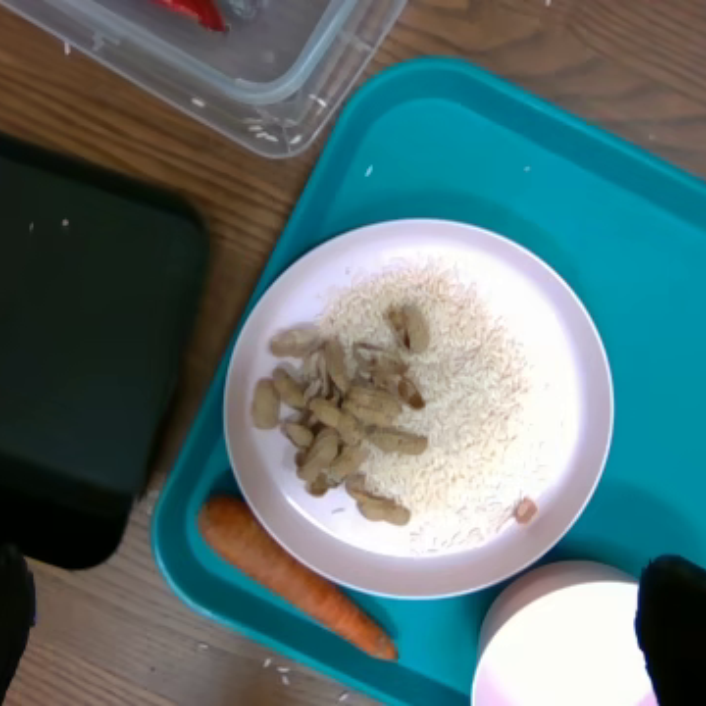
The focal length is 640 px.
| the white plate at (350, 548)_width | 187 mm |
